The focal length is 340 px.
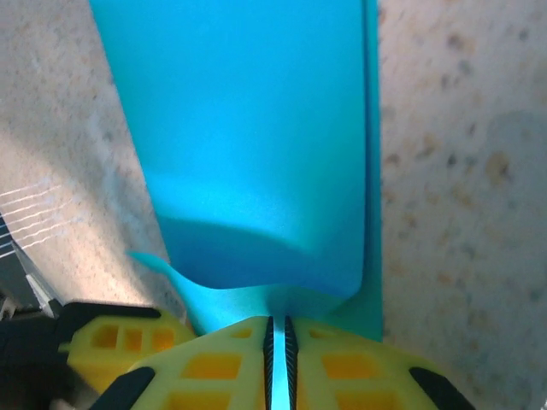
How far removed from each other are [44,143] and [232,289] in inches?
7.26

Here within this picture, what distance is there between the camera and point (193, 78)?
3.43 inches

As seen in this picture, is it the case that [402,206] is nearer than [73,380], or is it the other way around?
[402,206]

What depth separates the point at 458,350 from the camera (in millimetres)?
67

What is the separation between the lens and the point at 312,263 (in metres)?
0.08

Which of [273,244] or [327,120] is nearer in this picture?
[327,120]

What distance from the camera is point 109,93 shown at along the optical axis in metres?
0.13

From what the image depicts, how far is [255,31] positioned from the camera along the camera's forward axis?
6.8 centimetres

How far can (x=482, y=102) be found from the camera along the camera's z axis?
0.159ft

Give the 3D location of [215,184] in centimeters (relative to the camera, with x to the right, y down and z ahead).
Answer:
(-1.7, -0.7, 9.8)

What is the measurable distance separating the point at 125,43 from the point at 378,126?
0.09 metres

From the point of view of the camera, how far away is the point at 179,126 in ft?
0.33

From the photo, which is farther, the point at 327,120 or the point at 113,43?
the point at 113,43

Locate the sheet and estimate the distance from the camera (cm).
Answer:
(256, 128), 7.8 cm

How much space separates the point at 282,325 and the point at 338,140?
61 mm

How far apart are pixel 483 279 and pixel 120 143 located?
133 mm

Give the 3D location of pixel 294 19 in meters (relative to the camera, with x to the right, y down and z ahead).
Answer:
(0.004, -0.035, 0.062)

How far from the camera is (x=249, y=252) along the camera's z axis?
100 mm
